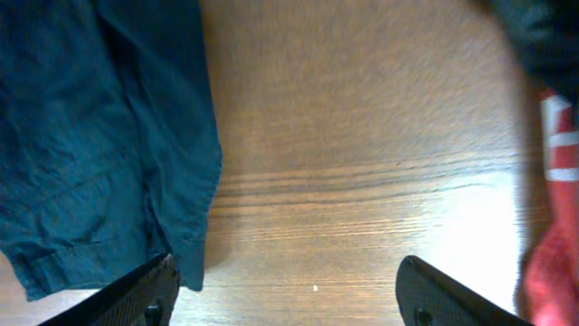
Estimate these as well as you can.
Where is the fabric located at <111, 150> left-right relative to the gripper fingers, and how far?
Left 5.6 inches
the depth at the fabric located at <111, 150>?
About 9.2 inches
